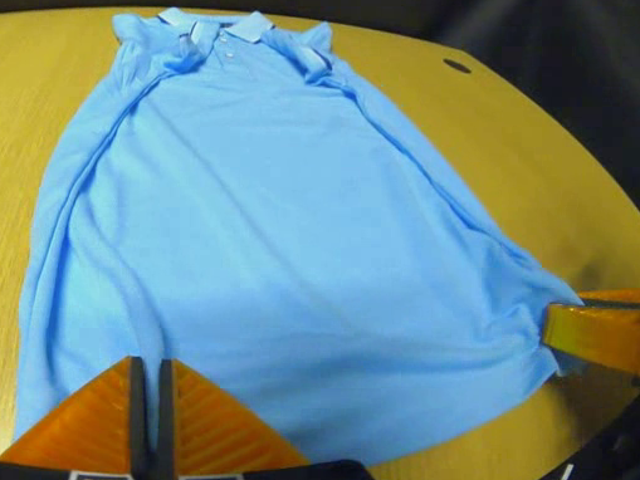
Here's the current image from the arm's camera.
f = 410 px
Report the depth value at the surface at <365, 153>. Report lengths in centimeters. Around 31 cm.
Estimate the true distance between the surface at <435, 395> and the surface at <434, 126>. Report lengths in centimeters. Around 30 cm, point to point.
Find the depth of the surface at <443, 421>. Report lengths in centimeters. It's about 17 cm away.
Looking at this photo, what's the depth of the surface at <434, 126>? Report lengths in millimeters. About 393 mm from the camera.
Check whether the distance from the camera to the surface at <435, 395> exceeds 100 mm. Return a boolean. True
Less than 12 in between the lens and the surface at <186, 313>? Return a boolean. True
